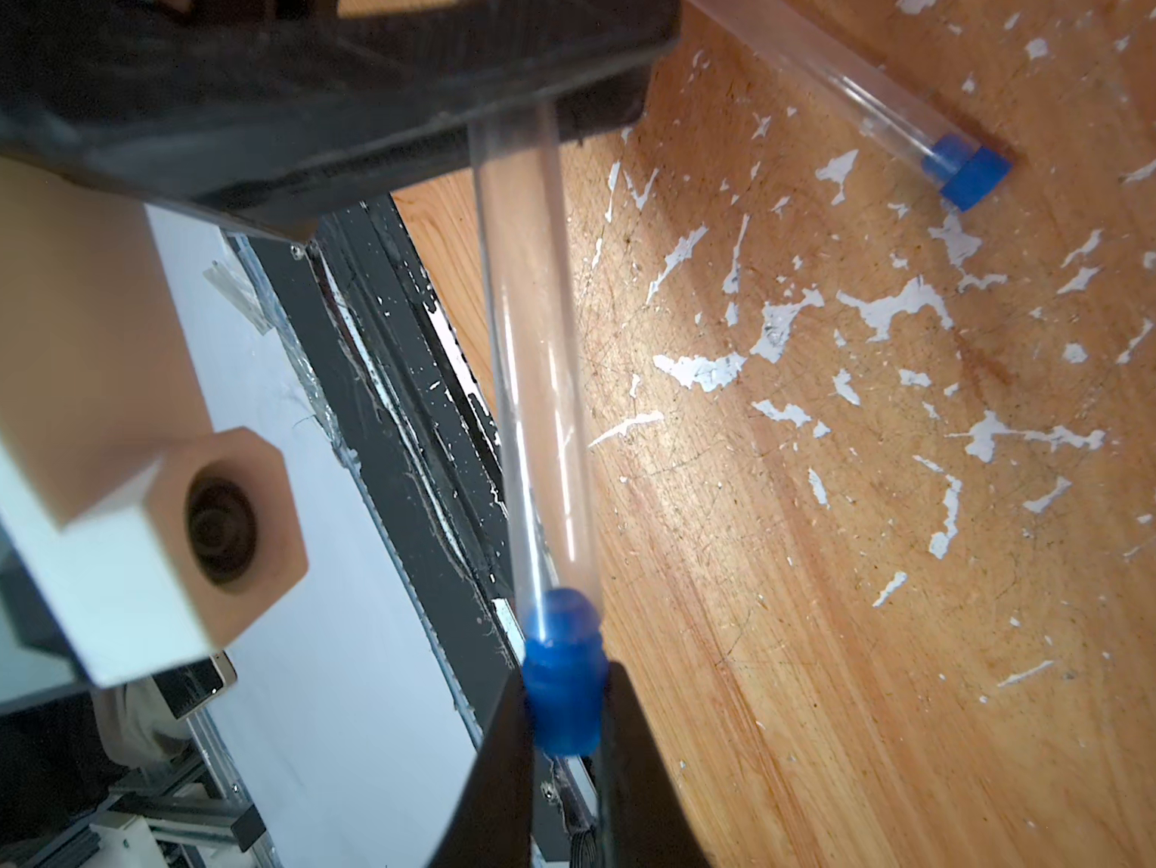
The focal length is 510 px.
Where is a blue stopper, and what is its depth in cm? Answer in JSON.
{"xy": [565, 667], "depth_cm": 8.3}
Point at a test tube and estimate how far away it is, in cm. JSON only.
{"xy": [964, 169], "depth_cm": 15.6}
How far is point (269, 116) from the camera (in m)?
0.062
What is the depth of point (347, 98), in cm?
6.3
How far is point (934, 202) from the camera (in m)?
0.173
